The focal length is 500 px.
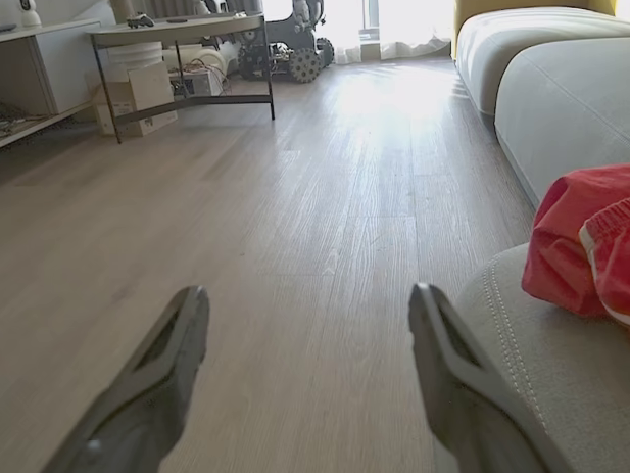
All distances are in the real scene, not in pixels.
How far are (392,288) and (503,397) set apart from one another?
3.329 ft

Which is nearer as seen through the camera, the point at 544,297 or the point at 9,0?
the point at 544,297

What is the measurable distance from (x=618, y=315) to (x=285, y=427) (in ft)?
1.892

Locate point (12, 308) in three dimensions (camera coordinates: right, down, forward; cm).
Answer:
(-69.6, 16.5, 115.4)

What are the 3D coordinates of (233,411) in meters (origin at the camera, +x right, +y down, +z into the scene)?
(-0.130, 0.277, 0.812)

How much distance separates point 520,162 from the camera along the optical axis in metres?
1.318

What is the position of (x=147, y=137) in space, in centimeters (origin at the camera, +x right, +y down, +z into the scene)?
(-80.9, -47.5, 241.4)

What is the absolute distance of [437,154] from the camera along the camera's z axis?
1.815 metres

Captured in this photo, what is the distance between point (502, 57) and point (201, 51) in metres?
2.078

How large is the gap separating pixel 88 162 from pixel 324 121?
1060 millimetres

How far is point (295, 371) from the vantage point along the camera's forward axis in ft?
2.882

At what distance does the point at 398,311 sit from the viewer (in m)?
1.001

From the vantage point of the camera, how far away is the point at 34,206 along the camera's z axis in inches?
67.41

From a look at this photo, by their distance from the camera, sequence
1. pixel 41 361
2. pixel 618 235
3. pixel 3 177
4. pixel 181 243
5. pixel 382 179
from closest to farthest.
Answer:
pixel 618 235 → pixel 41 361 → pixel 181 243 → pixel 382 179 → pixel 3 177

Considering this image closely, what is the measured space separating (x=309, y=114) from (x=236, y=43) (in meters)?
1.435

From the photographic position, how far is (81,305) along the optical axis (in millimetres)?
1134

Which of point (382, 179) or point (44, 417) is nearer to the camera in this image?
point (44, 417)

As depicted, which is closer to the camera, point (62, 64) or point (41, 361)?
point (41, 361)

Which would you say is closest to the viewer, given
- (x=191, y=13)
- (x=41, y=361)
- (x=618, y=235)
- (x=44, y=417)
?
(x=618, y=235)

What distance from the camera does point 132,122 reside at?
91.28 inches

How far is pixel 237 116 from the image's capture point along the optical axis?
261.2cm

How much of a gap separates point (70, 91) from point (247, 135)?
815 mm

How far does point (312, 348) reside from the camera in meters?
0.930
